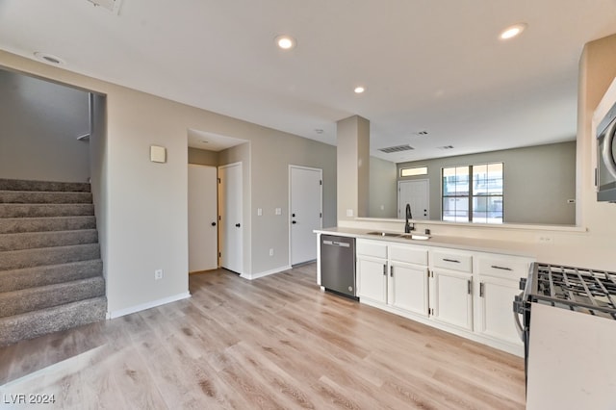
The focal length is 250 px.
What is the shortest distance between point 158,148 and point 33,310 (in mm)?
2122

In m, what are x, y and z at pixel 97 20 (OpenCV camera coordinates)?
(-1.59, -1.39, 1.85)

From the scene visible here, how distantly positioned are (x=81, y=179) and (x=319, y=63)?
16.5ft

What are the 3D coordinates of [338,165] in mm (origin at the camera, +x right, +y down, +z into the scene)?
(499, -657, 4043)

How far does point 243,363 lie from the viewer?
203 centimetres

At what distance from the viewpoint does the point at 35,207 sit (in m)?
3.39

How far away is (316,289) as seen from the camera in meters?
3.70

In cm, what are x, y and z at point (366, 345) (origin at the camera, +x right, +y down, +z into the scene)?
(54, 130, 226)

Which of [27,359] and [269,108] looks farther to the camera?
[269,108]

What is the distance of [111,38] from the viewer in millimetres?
2053

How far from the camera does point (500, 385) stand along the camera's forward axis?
1.76 metres

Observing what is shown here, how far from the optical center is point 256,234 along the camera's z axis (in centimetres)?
426

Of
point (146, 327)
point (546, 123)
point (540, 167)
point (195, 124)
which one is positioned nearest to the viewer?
point (146, 327)

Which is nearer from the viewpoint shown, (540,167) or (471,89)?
(471,89)

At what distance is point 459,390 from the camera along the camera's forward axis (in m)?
1.73

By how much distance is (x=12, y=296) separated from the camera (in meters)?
2.47

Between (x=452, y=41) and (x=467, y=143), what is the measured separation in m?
4.34

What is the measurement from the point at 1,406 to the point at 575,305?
3.13 meters

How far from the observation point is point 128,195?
2.94 m

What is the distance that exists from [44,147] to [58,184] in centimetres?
82

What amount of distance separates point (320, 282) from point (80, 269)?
9.94 feet

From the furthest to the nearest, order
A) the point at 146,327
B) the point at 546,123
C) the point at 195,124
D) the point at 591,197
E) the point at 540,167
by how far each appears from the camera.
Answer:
the point at 540,167 > the point at 546,123 > the point at 195,124 > the point at 146,327 > the point at 591,197

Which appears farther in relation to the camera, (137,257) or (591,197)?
(137,257)
